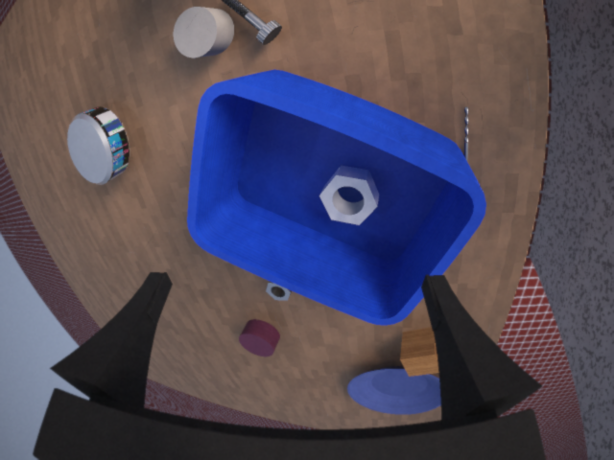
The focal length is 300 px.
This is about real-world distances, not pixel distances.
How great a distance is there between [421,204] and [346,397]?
14.37 inches

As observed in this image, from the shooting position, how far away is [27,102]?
11.56 inches

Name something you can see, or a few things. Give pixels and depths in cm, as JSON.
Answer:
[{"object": "nut", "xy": [345, 207], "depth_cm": 24.0}, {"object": "block", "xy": [419, 352], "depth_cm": 28.5}, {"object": "bolt", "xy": [264, 29], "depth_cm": 17.3}, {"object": "bin", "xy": [286, 174], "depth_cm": 25.0}, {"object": "cylinder", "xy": [202, 32], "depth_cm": 17.6}]

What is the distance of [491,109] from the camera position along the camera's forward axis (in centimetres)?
17.6

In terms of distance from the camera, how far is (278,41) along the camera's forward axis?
0.19m

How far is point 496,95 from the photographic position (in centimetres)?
16.9

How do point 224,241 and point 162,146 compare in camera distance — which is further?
point 162,146

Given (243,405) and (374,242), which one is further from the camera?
(243,405)

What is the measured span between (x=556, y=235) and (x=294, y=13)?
2.911 feet

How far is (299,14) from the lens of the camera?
177mm

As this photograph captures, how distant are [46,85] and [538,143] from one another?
0.55 m

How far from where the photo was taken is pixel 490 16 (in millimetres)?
140

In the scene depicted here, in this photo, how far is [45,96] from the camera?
278 mm

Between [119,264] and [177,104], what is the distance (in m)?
0.30

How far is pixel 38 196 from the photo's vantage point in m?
0.41

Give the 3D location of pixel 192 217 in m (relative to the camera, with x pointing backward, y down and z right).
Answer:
(-0.209, -0.009, -0.083)

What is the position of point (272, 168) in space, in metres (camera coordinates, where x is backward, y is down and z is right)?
(-0.250, -0.052, -0.029)

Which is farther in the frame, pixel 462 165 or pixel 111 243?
pixel 111 243
